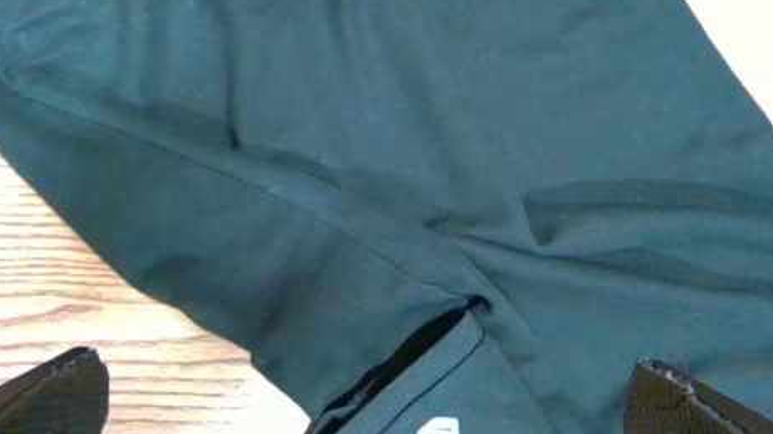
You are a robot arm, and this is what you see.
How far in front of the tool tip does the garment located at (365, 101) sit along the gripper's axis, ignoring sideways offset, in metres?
0.207
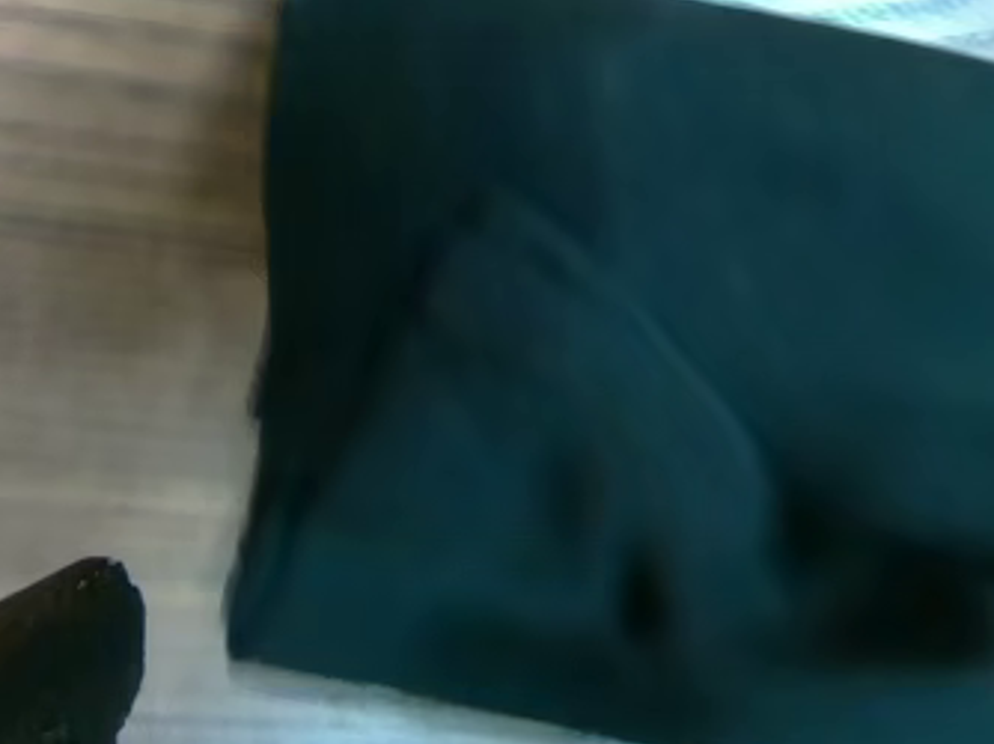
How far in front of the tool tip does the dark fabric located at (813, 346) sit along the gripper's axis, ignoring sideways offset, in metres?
0.068
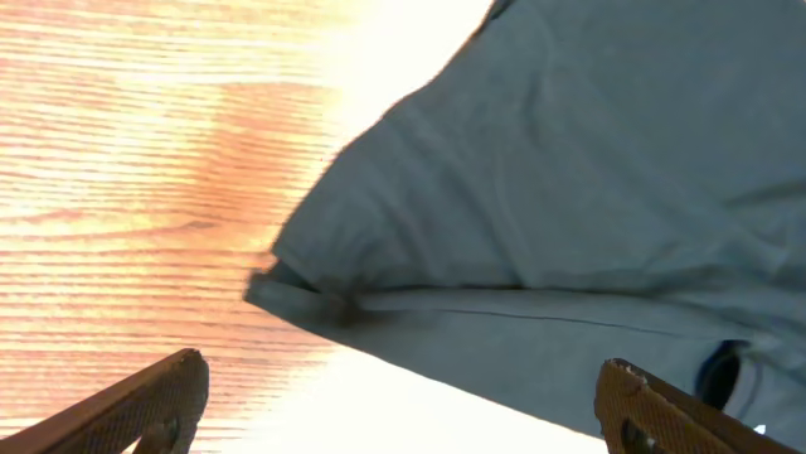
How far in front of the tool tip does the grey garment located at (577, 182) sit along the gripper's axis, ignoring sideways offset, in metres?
0.188
